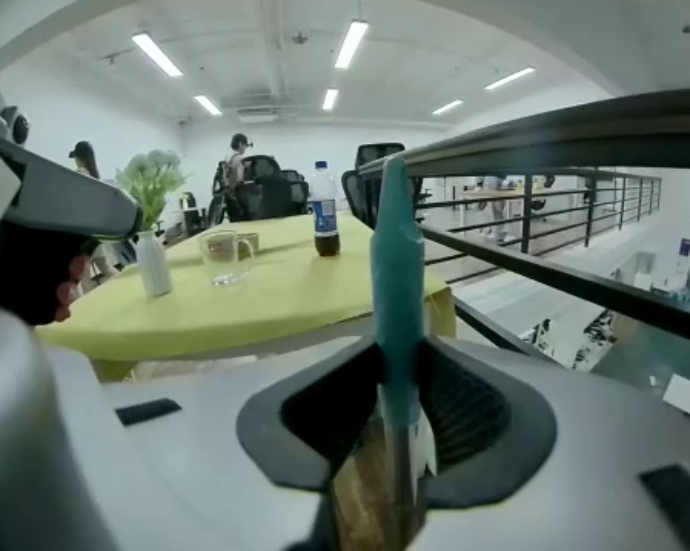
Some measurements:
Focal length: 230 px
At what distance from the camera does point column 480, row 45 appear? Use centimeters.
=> 210.1
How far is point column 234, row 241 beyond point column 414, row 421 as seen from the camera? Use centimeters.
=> 34.5
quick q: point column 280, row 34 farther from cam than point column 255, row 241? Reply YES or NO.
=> YES.
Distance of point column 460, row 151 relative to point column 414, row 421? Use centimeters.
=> 44.9
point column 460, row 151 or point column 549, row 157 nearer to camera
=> point column 549, row 157
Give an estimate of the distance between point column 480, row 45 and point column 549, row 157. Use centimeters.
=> 434.0
